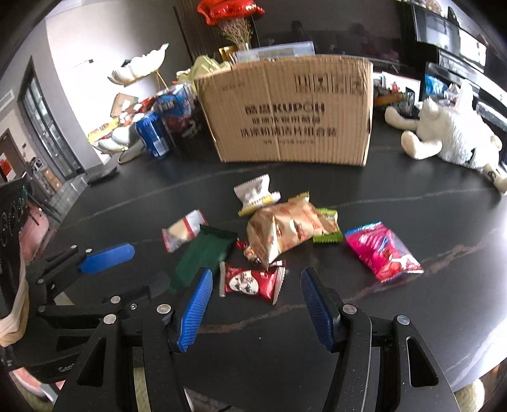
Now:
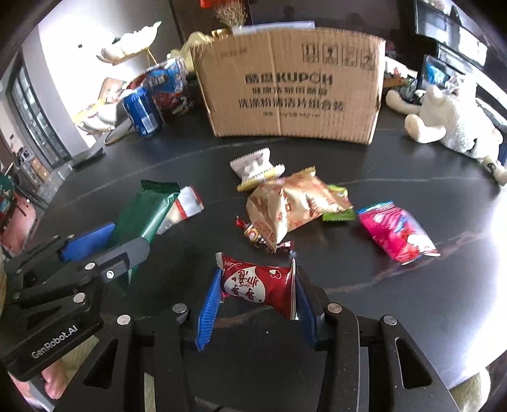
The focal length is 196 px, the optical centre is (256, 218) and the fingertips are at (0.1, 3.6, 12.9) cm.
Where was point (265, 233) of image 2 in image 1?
[260, 253]
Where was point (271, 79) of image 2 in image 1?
[268, 110]
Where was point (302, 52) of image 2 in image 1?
[294, 83]
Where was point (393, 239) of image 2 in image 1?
[376, 258]
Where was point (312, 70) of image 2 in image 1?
[305, 99]
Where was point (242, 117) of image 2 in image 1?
[245, 145]
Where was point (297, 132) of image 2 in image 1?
[295, 157]
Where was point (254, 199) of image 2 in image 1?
[252, 223]
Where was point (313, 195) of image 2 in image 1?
[301, 221]
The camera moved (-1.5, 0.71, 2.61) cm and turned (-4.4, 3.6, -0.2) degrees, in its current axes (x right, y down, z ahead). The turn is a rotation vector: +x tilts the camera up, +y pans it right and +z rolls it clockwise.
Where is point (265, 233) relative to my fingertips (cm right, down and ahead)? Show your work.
Same point in image 1: (260, 253)
Lens distortion: small
Corrected for the turn = (260, 253) rotated by (4.4, -3.6, 0.2) degrees = (248, 238)
Shift in x = 248 - 265 = -17 px
Pixels from centre = 248 - 256 = -8 px
Depth = (focal length · move right - pixels from centre · move ahead) / shift = (196 · (-1.5) - (-8) · 2.61) / (-17) = (-294 - (-20.88)) / (-17) = -273.12 / (-17) = 16.1 cm
Right of the camera = (x - centre x) · depth / focal length = (265 - 256) · 16.1 / 196 = 0.7 cm
Down from the camera = (y - centre y) · depth / focal length = (233 - 218) · 16.1 / 196 = 1.2 cm
Offset = (right, down, depth) - fingertips = (0.7, 1.2, 16.1) - (0.1, 3.6, 12.9) = (0.6, -2.4, 3.2) cm
Between the fingers? no
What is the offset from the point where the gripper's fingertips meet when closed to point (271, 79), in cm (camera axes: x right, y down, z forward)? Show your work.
Same point in image 1: (268, 110)
Lens distortion: noticeable, but triangulation still works here
Corrected for the turn = (268, 110) rotated by (4.4, -3.6, 0.2) degrees = (256, 90)
Shift in x = 256 - 271 = -15 px
Pixels from centre = 256 - 256 = 0 px
Depth = (focal length · move right - pixels from centre · move ahead) / shift = (196 · (-1.5) - 0 · 2.61) / (-15) = (-294 - 0) / (-15) = -294 / (-15) = 19.6 cm
Right of the camera ≈ 1.8 cm
Down from the camera ≈ -17.1 cm
Offset = (right, down, depth) - fingertips = (1.8, -17.1, 19.6) - (0.1, 3.6, 12.9) = (1.7, -20.7, 6.7) cm
Between the fingers? no
